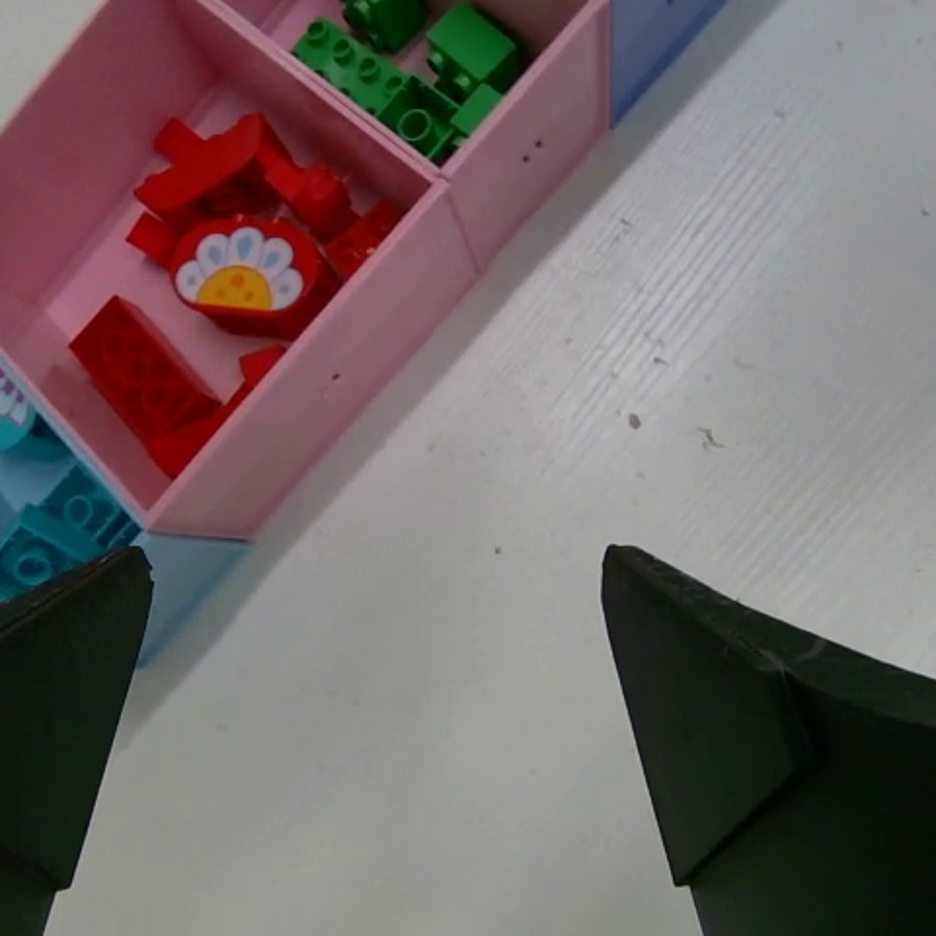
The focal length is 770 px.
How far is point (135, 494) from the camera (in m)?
0.262
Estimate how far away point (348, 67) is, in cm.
32.2
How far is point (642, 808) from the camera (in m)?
0.266
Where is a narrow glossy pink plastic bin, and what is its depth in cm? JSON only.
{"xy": [28, 252], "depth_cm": 33.5}
